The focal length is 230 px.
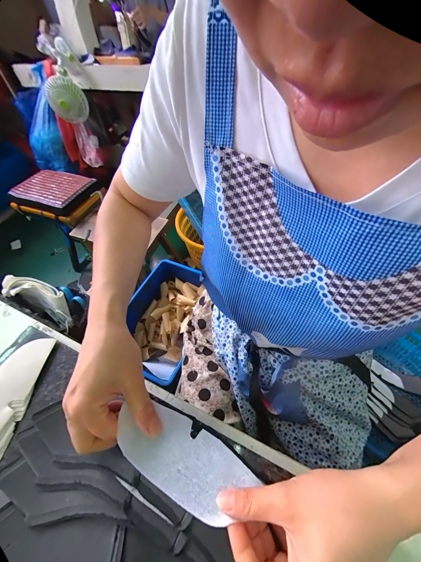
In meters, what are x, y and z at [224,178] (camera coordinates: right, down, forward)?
(0.013, -0.097, 0.214)

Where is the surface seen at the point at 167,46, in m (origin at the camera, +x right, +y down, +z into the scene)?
(-0.036, -0.197, 0.190)

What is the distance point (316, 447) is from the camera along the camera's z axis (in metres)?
0.41

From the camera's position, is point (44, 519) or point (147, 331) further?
point (147, 331)

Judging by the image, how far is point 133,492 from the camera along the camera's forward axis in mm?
218

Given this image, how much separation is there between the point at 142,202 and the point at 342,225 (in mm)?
284

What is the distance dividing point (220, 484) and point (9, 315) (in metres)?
0.42

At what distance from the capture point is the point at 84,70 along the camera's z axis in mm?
1242

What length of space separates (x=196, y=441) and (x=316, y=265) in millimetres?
212

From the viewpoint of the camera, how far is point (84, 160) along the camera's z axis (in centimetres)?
141.0

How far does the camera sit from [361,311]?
185 millimetres

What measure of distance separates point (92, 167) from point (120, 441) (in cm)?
174.8

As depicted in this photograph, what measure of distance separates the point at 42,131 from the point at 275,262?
176.3 cm

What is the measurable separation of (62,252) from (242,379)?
1609 mm

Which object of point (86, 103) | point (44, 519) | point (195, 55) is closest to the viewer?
point (195, 55)

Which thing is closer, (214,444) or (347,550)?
(347,550)

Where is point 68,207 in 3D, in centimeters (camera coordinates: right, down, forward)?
(-60.1, -31.0, 95.5)

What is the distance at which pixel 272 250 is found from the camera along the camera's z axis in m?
0.21

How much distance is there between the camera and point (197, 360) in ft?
1.49

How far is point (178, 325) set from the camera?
2.574 ft

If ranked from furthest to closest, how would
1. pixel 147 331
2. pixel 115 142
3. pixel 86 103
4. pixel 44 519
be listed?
pixel 115 142, pixel 86 103, pixel 147 331, pixel 44 519

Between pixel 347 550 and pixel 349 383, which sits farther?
pixel 349 383

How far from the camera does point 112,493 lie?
0.22 m
